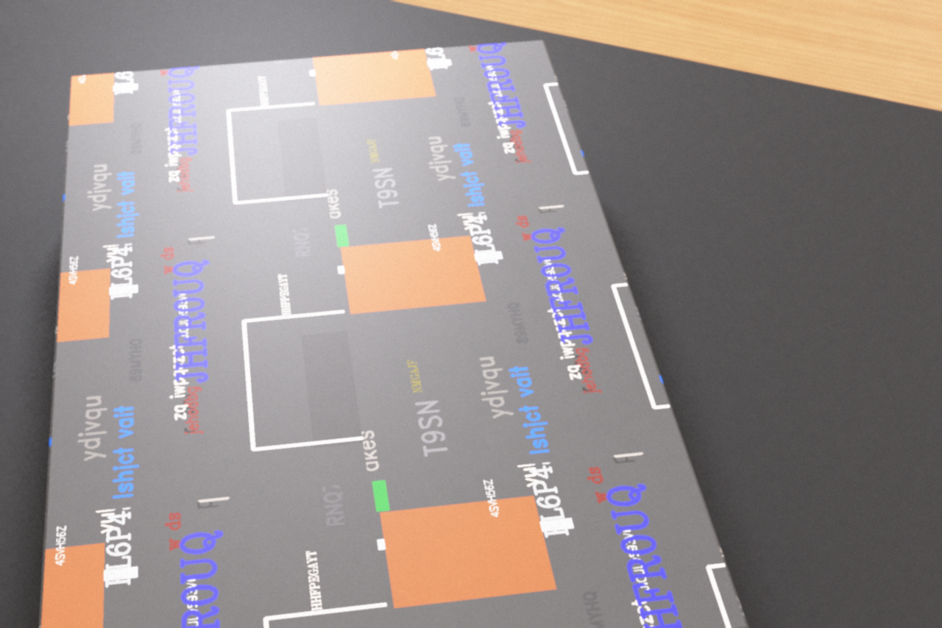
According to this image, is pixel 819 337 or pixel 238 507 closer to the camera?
pixel 238 507

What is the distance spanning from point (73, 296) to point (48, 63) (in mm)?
240

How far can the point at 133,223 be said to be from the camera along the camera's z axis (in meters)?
0.56

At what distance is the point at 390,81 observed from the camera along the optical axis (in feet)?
2.07

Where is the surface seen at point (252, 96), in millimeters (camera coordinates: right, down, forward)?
(-83, -83, 624)

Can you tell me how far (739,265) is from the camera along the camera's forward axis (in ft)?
2.08

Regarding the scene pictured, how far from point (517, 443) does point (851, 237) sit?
223 mm

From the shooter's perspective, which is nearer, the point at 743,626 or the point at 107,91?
the point at 743,626

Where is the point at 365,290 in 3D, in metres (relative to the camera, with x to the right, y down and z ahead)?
(-0.035, -0.008, 0.538)

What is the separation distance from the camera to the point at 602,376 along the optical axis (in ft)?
1.67

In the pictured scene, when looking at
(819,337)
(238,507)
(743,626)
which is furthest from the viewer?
(819,337)

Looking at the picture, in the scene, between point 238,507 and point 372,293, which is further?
point 372,293

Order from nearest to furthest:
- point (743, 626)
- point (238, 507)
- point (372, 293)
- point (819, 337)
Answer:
point (743, 626) → point (238, 507) → point (372, 293) → point (819, 337)

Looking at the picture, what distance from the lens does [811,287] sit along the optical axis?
0.62m

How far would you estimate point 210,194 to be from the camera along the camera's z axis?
577mm

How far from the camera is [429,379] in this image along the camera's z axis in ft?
1.66

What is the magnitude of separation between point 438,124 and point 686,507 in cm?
20.4

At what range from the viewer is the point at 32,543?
527 mm

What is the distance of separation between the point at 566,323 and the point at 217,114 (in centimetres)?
17.2

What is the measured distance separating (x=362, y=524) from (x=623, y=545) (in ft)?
0.24

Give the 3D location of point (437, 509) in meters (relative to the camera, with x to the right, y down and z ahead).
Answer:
(-0.009, 0.056, 0.466)

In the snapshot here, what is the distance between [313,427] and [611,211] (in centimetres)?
21.3

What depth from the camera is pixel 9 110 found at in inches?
28.03
